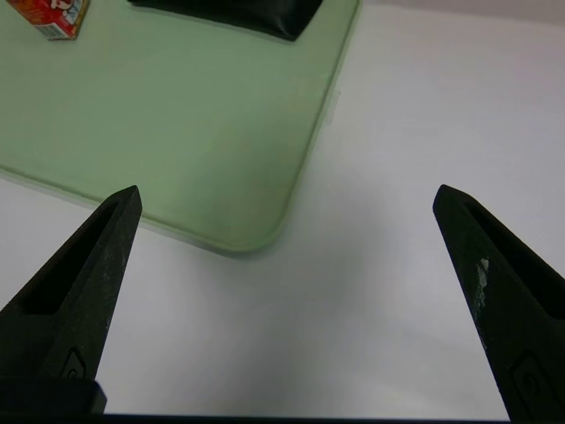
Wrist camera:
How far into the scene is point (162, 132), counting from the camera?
Roughly 0.294 meters from the viewpoint.
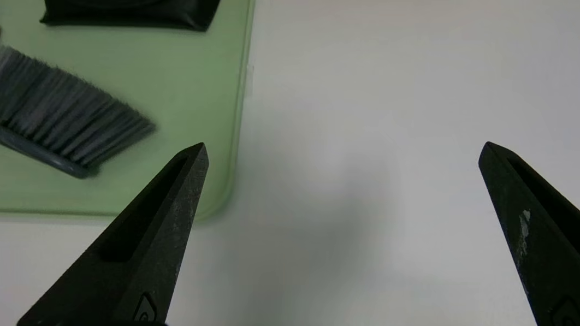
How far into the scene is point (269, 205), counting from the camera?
Roughly 0.269 meters from the viewpoint.
